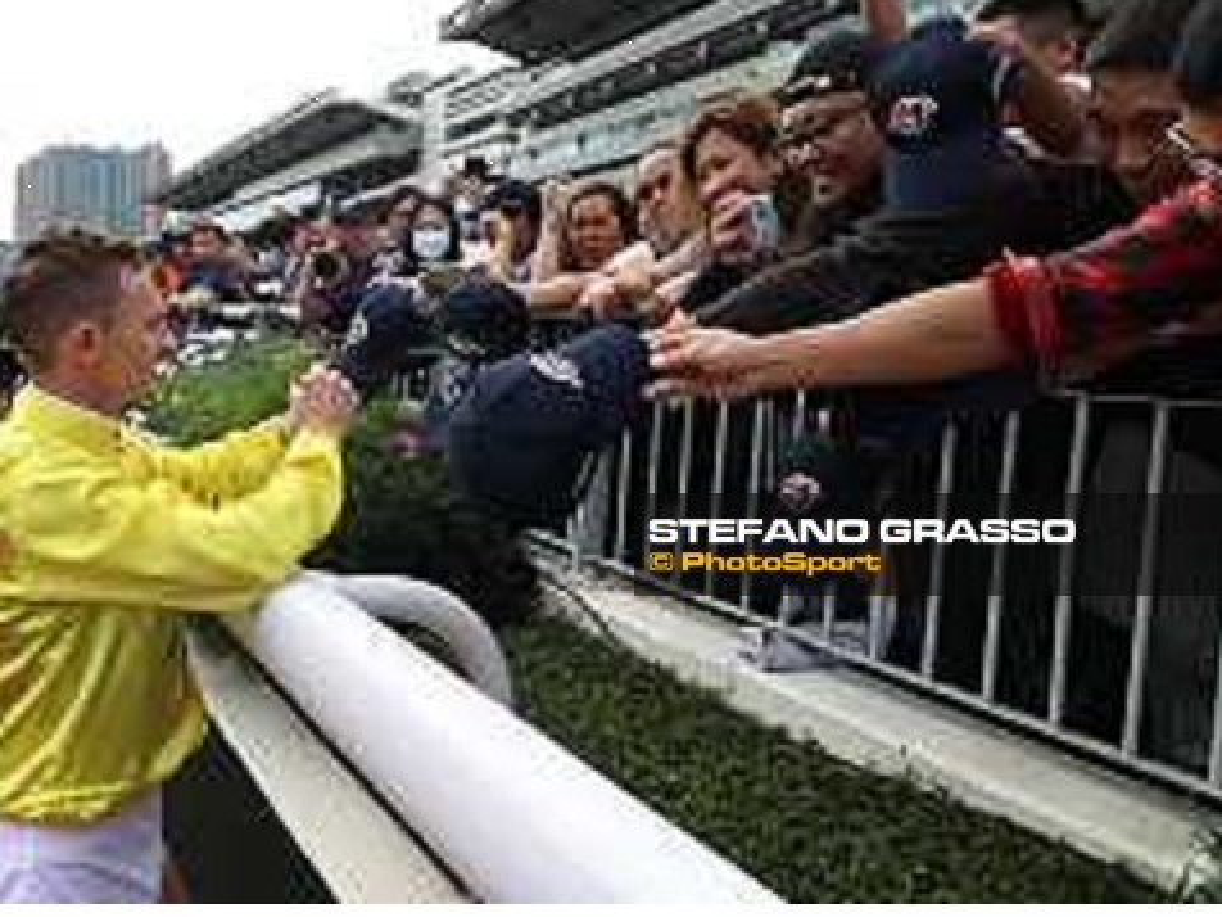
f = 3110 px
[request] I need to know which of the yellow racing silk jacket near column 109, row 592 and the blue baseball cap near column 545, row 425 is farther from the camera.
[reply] yellow racing silk jacket
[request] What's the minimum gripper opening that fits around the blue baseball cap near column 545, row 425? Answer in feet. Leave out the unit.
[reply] 0.5
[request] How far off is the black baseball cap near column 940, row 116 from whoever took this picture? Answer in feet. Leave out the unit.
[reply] 11.2
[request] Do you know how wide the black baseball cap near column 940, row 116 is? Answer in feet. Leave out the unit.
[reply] 0.5
